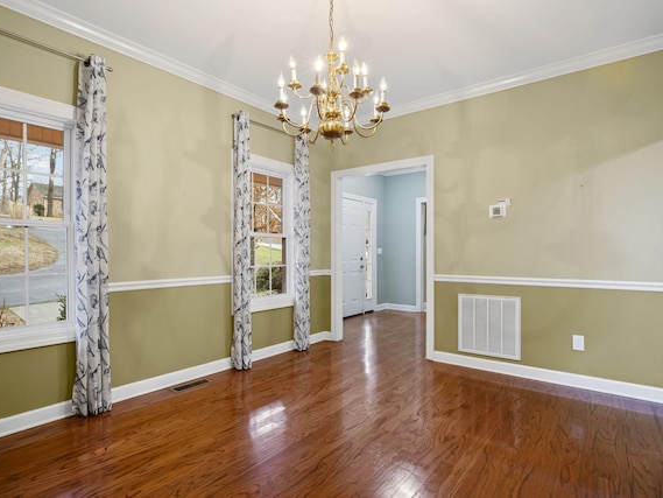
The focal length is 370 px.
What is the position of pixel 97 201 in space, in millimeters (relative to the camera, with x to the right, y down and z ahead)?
(-1804, -368, 2935)

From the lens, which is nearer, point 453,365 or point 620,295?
point 620,295

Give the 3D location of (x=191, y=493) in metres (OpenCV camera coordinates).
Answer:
(-0.73, 1.28, 1.97)

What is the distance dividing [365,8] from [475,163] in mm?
1999

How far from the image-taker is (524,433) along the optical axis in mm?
2510

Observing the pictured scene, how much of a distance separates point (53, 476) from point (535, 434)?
2.99 metres

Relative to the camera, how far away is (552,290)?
3.46 meters

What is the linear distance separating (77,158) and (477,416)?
12.0ft

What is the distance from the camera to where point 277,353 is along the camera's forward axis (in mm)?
4522

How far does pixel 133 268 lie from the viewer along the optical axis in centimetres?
328

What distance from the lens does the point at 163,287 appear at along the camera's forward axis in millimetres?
3474

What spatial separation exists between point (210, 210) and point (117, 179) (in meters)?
0.89

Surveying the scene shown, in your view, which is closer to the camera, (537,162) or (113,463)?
(113,463)

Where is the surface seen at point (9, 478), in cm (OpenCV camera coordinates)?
(-178, 128, 213)

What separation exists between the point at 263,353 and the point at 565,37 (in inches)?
168

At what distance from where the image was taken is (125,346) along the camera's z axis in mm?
3216

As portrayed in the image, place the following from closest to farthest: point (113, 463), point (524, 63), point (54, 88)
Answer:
point (113, 463) < point (54, 88) < point (524, 63)

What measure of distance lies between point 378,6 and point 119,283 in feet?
9.76

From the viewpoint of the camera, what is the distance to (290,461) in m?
2.24

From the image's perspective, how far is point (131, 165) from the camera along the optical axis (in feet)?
10.7

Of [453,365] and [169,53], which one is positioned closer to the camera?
[169,53]

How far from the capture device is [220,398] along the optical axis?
3.21 m

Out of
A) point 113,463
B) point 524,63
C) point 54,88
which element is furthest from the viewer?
point 524,63
